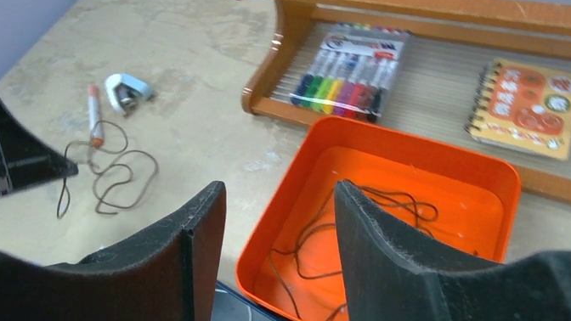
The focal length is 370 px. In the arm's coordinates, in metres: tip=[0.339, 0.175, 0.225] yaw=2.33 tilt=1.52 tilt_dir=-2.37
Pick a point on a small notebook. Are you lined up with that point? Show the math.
Small notebook: at (522, 119)
Where the gripper would land if it went straight down: (341, 307)
Gap right in the image ≈ 0.189 m
Gap up in the image ≈ 0.148 m
Image right, in the arm's axes = (cos(yaw), sin(yaw)) = (cos(2.33), sin(2.33)) = (-0.688, 0.725)
Image up, in the arm's axes = (-sin(yaw), cos(yaw)) = (-0.725, -0.688)
Move = gap right × image right + gap up × image up = 0.189 × (-0.688, 0.725) + 0.148 × (-0.725, -0.688) = (-0.237, 0.035) m
Target = tip + move = (0.339, 0.175) + (-0.237, 0.035) = (0.102, 0.210) m
Distance to move = √((-0.237)² + 0.035²) = 0.240 m
Lined up (within 0.02 m)? 0.240 ≥ 0.02, so no
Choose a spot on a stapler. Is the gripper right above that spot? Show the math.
Stapler: at (127, 88)
Where the gripper would land if it went straight down: (341, 307)
Gap right in the image ≈ -0.272 m
Gap up in the image ≈ 0.302 m
Image right, in the arm's axes = (cos(yaw), sin(yaw)) = (cos(2.33), sin(2.33)) = (-0.688, 0.725)
Image up, in the arm's axes = (-sin(yaw), cos(yaw)) = (-0.725, -0.688)
Move = gap right × image right + gap up × image up = -0.272 × (-0.688, 0.725) + 0.302 × (-0.725, -0.688) = (-0.032, -0.405) m
Target = tip + move = (0.339, 0.175) + (-0.032, -0.405) = (0.307, -0.230) m
Distance to move = √((-0.032)² + (-0.405)²) = 0.406 m
Lined up (within 0.02 m)? 0.406 ≥ 0.02, so no
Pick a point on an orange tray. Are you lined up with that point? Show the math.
Orange tray: at (389, 160)
Where the gripper would land if it went straight down: (341, 307)
Gap right in the image ≈ 0.064 m
Gap up in the image ≈ 0.138 m
Image right, in the arm's axes = (cos(yaw), sin(yaw)) = (cos(2.33), sin(2.33)) = (-0.688, 0.725)
Image up, in the arm's axes = (-sin(yaw), cos(yaw)) = (-0.725, -0.688)
Move = gap right × image right + gap up × image up = 0.064 × (-0.688, 0.725) + 0.138 × (-0.725, -0.688) = (-0.144, -0.049) m
Target = tip + move = (0.339, 0.175) + (-0.144, -0.049) = (0.195, 0.126) m
Distance to move = √((-0.144)² + (-0.049)²) = 0.152 m
Lined up (within 0.02 m)? 0.152 ≥ 0.02, so no
